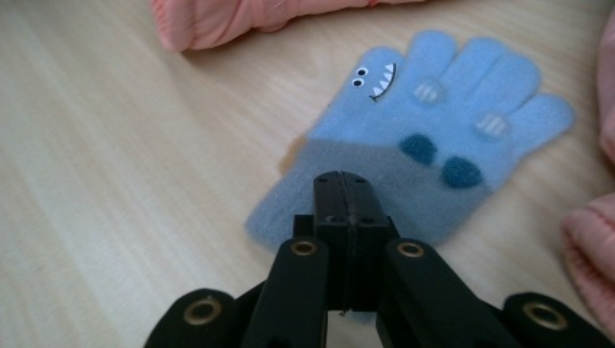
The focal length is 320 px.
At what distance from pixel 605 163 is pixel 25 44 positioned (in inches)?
11.31

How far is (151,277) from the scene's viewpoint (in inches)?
4.68

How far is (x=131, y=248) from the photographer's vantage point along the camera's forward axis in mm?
124

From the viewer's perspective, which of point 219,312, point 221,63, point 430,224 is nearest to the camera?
point 219,312

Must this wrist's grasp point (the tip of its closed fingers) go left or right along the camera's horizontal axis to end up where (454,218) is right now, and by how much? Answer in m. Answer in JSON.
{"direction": "right", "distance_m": 0.039}

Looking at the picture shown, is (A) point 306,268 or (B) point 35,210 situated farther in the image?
(B) point 35,210

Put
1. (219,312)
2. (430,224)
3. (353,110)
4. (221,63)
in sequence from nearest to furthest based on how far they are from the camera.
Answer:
(219,312)
(430,224)
(353,110)
(221,63)

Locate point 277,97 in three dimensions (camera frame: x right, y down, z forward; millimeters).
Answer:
(-14, -35, 147)

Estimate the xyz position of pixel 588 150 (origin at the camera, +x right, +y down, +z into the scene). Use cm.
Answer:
(11.3, -1.0, 12.6)

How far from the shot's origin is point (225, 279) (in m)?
0.117

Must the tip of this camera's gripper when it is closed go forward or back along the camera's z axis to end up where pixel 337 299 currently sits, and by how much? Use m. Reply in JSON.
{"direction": "back", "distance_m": 0.037}

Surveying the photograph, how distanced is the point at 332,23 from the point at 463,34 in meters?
0.065

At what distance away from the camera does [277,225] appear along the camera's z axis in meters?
0.112

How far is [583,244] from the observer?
90 millimetres

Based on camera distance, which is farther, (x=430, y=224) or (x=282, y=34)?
(x=282, y=34)

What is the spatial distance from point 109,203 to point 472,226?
14.6 centimetres

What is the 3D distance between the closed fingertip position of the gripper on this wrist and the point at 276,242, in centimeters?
2.7

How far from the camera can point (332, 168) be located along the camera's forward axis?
0.114 metres

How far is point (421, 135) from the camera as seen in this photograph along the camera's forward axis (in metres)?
0.114

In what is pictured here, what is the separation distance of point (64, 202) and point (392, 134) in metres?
0.139

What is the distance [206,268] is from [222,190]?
31mm

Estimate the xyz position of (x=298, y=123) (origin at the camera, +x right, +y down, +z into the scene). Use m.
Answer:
(-0.004, -0.022, 0.141)

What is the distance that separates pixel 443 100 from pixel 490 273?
2.59 inches

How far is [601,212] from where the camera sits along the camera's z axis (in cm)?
9.0

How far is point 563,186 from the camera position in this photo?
0.121m

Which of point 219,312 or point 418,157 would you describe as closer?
point 219,312

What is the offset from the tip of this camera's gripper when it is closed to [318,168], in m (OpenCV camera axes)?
(-0.005, -0.008, 0.003)
